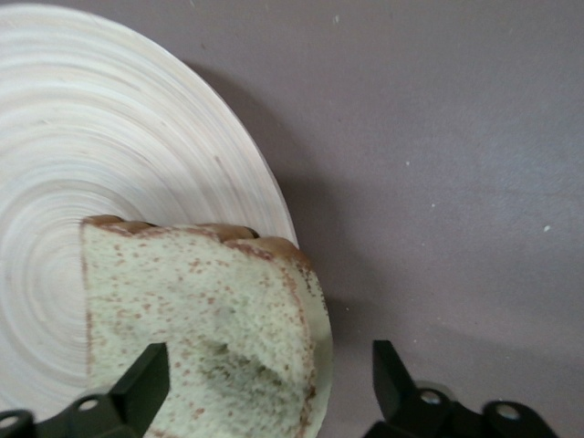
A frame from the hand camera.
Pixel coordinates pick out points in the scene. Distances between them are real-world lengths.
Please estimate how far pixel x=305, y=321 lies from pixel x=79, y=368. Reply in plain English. Pixel x=305, y=321 and pixel x=79, y=368 are 16.3 cm apart.
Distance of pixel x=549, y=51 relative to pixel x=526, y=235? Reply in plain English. A string stretched from pixel x=526, y=235 to pixel x=549, y=51 would measure 8.7 cm.
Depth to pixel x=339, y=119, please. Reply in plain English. The photo places pixel x=339, y=119 at a depth of 18.5 cm.
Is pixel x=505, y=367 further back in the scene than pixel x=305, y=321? yes
